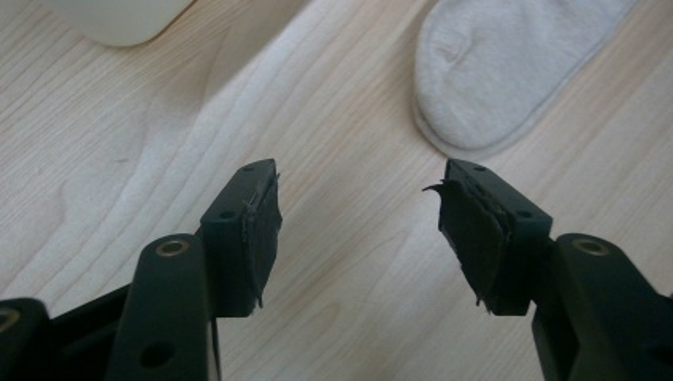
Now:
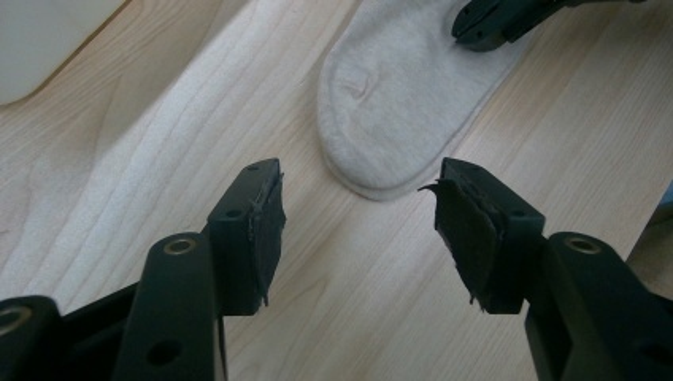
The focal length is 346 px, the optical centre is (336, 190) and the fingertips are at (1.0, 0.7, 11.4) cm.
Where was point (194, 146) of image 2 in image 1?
[292, 96]
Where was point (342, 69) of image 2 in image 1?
[438, 31]
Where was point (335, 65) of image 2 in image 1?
[433, 27]
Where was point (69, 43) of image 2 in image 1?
out of view
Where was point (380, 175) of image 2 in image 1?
[469, 135]
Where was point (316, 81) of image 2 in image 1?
[413, 41]
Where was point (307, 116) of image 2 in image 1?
[398, 76]
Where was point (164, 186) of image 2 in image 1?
[263, 130]
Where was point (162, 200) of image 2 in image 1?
[260, 144]
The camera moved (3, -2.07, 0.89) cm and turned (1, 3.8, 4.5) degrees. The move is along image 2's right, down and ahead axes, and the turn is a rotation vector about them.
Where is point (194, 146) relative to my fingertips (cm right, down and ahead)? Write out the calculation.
Same point in image 1: (292, 96)
Lens distortion: small
With the camera's turn undone = (292, 96) rotated by (-1, -3.8, -4.5) degrees = (262, 106)
Disparity in x = 262 - 194 = 68 px
Pixels from centre = 262 - 336 = -74 px
Depth = (focal length · move right - pixels from centre · move ahead) / disparity = (346 · 3 - (-74) · 0.89) / 68 = (1038 - (-65.86)) / 68 = 1103.86 / 68 = 16.2 cm
Right of the camera = (x - centre x) · depth / focal length = (194 - 336) · 16.2 / 346 = -6.6 cm
Down from the camera = (y - centre y) · depth / focal length = (146 - 190) · 16.2 / 346 = -2.1 cm
Offset = (right, down, depth) - fingertips = (-6.6, -2.1, 16.2) - (1.0, 0.7, 11.4) = (-7.6, -2.8, 4.8) cm
If I closed now, would that point be between the fingertips? no
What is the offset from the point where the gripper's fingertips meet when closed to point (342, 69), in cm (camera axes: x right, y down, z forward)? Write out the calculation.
Same point in image 1: (438, 31)
Lens distortion: small
With the camera's turn undone = (438, 31) rotated by (-1, -3.8, -4.5) degrees = (401, 34)
Disparity in x = 401 - 342 = 59 px
Pixels from centre = 401 - 336 = 65 px
Depth = (focal length · move right - pixels from centre · move ahead) / disparity = (346 · 3 - 65 · 0.89) / 59 = (1038 - 57.85) / 59 = 980.15 / 59 = 16.6 cm
Right of the camera = (x - centre x) · depth / focal length = (342 - 336) · 16.6 / 346 = 0.3 cm
Down from the camera = (y - centre y) · depth / focal length = (69 - 190) · 16.6 / 346 = -5.8 cm
Offset = (right, down, depth) - fingertips = (0.3, -5.8, 16.6) - (1.0, 0.7, 11.4) = (-0.7, -6.5, 5.2) cm
If I closed now, would that point be between the fingertips? no
